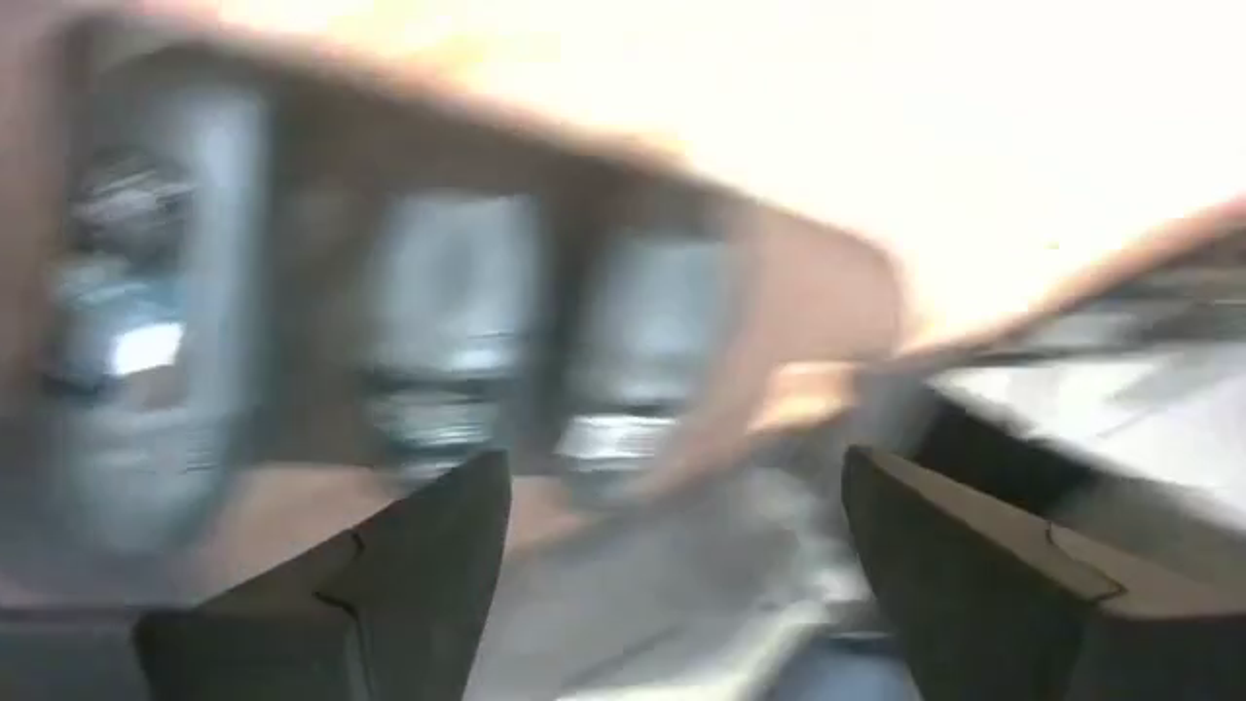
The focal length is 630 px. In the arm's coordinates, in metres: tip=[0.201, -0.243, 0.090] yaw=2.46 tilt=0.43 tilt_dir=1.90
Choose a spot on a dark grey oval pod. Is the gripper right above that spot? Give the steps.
Dark grey oval pod: at (452, 271)
Spot straight below the gripper: (538, 246)
Gap right in the picture ~ -0.027 m
Gap up in the picture ~ -0.002 m
Picture right, in the arm's axes = (cos(yaw), sin(yaw)) = (cos(2.46), sin(2.46)) = (-0.777, 0.630)
Picture up, in the arm's axes = (-sin(yaw), cos(yaw)) = (-0.630, -0.777)
Move = gap right * picture right + gap up * picture up = -0.027 * (-0.777, 0.630) + (-0.002) * (-0.630, -0.777) = (0.022, -0.015) m
New position = tip + move = (0.201, -0.243) + (0.022, -0.015) = (0.223, -0.258) m
Length of the move = sqrt(0.022**2 + (-0.015)**2) = 0.027 m
Lined up (within 0.02 m)? 0.027 >= 0.02, so no
